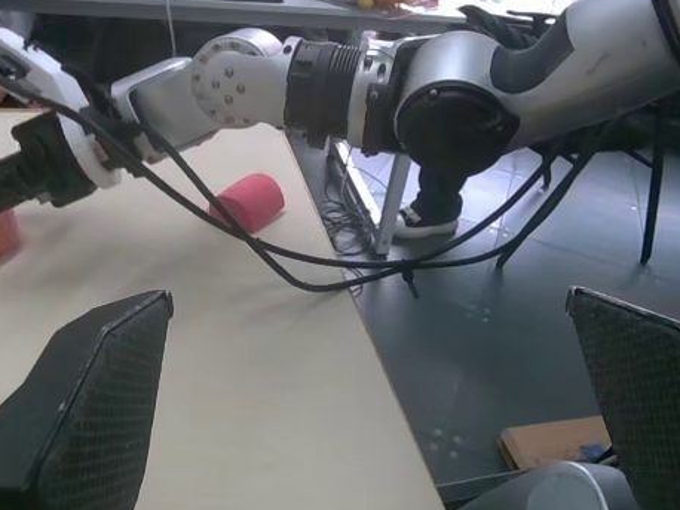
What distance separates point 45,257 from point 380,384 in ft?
0.821

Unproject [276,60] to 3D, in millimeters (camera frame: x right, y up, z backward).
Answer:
(-39, 121, -363)

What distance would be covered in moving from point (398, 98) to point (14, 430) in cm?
32.2

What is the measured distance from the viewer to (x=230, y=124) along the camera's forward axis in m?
0.391

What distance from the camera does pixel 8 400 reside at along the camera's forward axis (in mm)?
62

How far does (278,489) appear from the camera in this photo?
293 mm

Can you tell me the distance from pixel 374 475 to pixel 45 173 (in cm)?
27.6

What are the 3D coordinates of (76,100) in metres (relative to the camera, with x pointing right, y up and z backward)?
(-0.168, 0.099, -0.365)

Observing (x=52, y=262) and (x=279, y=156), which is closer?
(x=52, y=262)

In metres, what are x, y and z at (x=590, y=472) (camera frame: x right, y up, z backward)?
(0.174, -0.152, -0.416)

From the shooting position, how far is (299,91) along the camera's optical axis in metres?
0.363

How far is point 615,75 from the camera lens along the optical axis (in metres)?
0.308

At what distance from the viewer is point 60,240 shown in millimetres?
420

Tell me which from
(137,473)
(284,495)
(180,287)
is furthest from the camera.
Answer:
(180,287)

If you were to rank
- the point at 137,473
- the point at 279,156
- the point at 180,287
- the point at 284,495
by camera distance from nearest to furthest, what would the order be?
the point at 137,473, the point at 284,495, the point at 180,287, the point at 279,156

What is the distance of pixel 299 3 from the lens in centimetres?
110.4

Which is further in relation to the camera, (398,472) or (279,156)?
(279,156)

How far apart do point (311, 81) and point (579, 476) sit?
32.5cm

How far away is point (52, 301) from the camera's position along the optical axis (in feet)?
1.225

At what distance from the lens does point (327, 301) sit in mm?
413

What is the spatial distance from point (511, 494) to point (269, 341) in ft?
0.744

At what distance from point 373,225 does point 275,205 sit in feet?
3.458

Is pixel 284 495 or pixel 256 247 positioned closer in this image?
pixel 284 495
